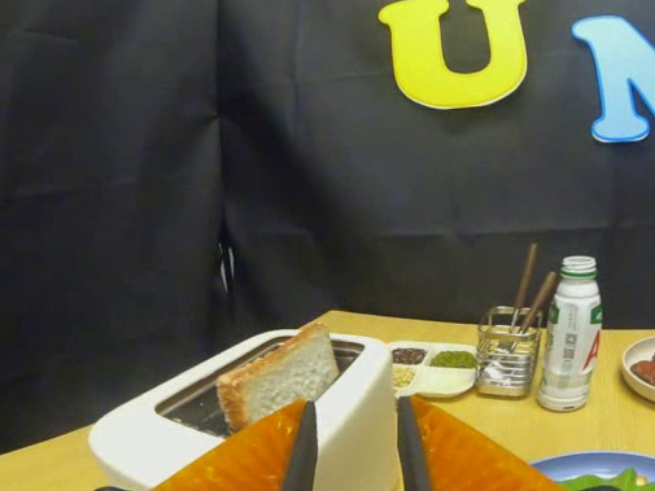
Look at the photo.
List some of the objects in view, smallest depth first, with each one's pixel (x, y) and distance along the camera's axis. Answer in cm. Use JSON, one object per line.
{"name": "white bottle", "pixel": [575, 320], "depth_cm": 38.5}
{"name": "metal wire basket", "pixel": [507, 355], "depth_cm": 46.6}
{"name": "white small dish", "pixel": [432, 381], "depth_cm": 49.5}

